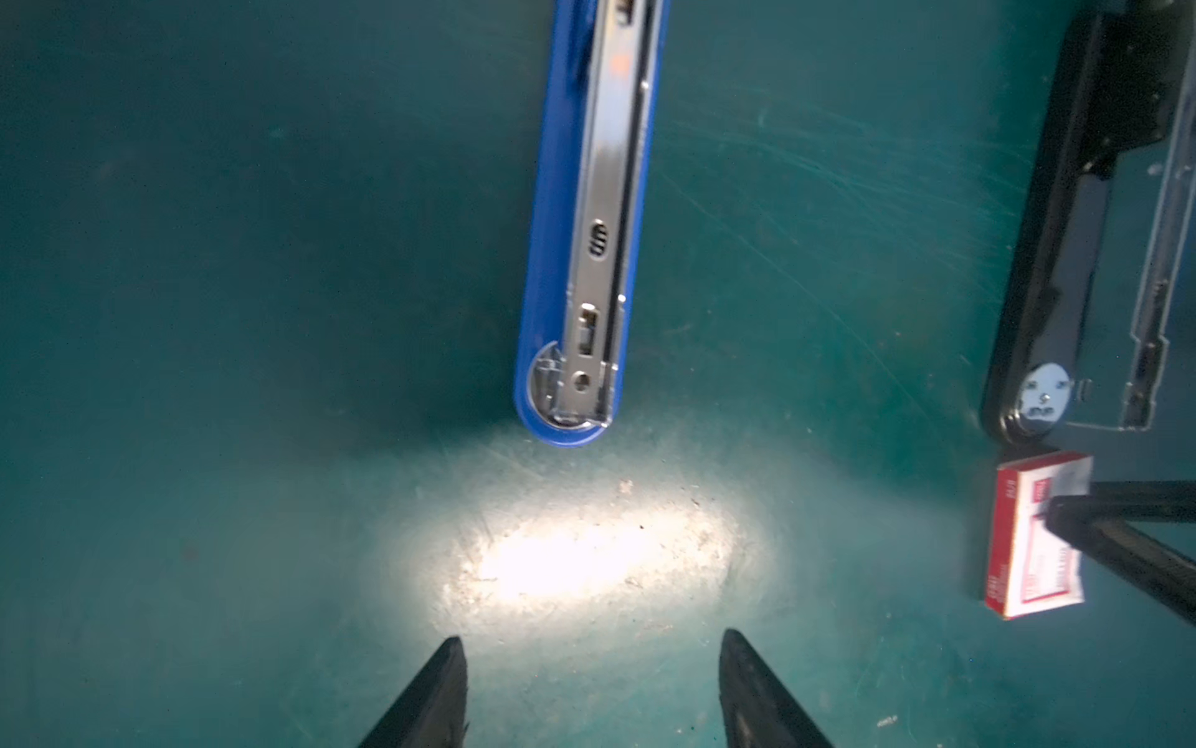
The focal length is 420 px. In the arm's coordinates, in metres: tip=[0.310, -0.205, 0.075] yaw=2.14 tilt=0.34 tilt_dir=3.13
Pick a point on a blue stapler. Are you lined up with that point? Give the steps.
Blue stapler: pixel (608, 35)
Where the gripper would land: (553, 512)
Offset right in the image ≈ 0.013 m
Offset up in the image ≈ 0.131 m
Image right, in the arm's axes = (cos(yaw), sin(yaw)) = (cos(2.14), sin(2.14)) = (-0.539, 0.842)
Image up, in the arm's axes = (-sin(yaw), cos(yaw)) = (-0.842, -0.539)
Move = offset right * image right + offset up * image up = 0.013 * (-0.539, 0.842) + 0.131 * (-0.842, -0.539) = (-0.117, -0.060) m
Goal = tip + move = (0.310, -0.205) + (-0.117, -0.060) = (0.193, -0.265) m
Length of the move = sqrt((-0.117)^2 + (-0.060)^2) = 0.131 m
Lined up (within 0.02 m)? 0.131 >= 0.02, so no
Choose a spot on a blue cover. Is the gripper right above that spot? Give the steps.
Blue cover: pixel (542, 323)
Where the gripper would land: (553, 512)
Offset right in the image ≈ -0.003 m
Offset up in the image ≈ 0.065 m
Image right, in the arm's axes = (cos(yaw), sin(yaw)) = (cos(2.14), sin(2.14)) = (-0.539, 0.842)
Image up, in the arm's axes = (-sin(yaw), cos(yaw)) = (-0.842, -0.539)
Move = offset right * image right + offset up * image up = -0.003 * (-0.539, 0.842) + 0.065 * (-0.842, -0.539) = (-0.053, -0.038) m
Goal = tip + move = (0.310, -0.205) + (-0.053, -0.038) = (0.257, -0.243) m
Length of the move = sqrt((-0.053)^2 + (-0.038)^2) = 0.065 m
Lined up (within 0.02 m)? 0.065 >= 0.02, so no
